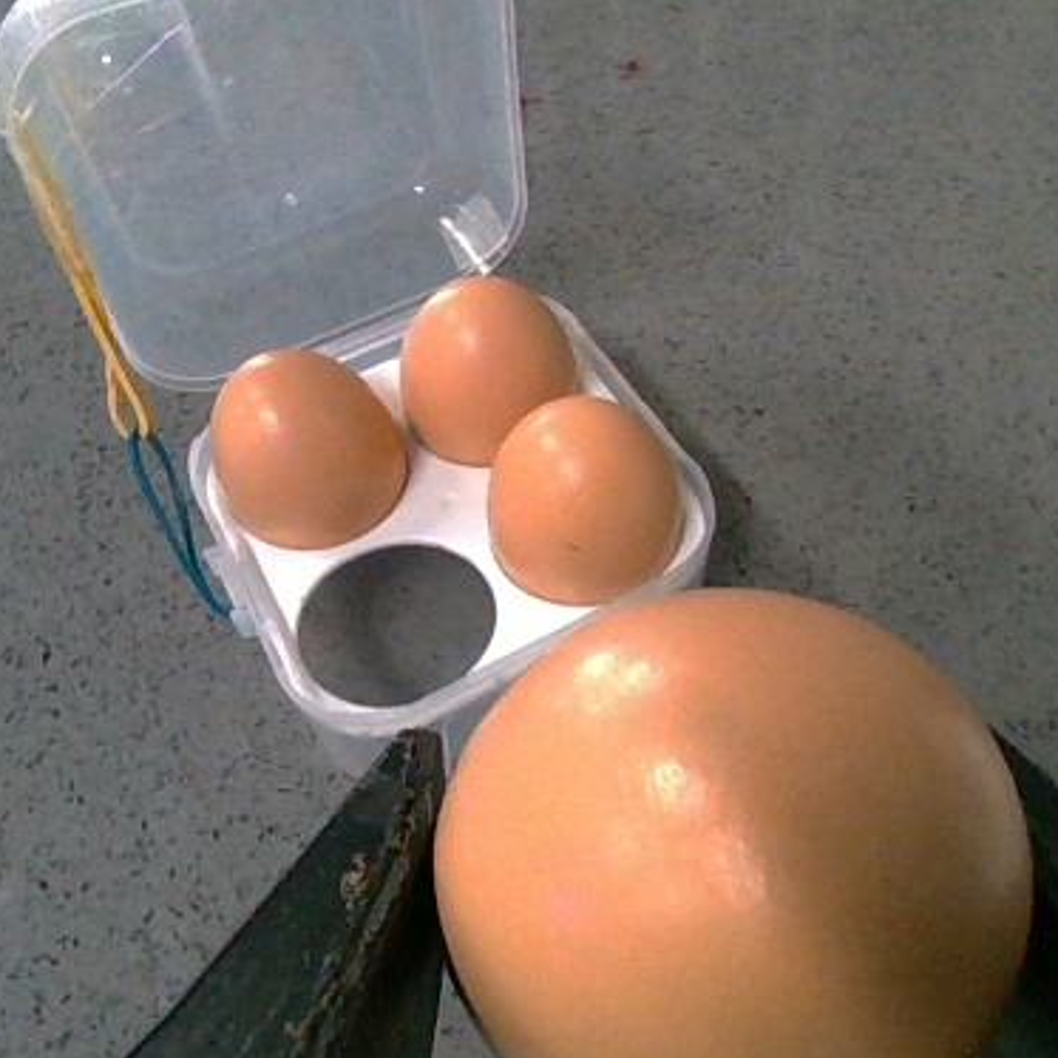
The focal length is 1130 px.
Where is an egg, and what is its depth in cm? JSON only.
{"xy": [730, 877], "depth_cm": 6.8}
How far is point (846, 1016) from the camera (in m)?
0.067
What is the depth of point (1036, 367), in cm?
31.4
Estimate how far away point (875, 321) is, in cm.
32.9
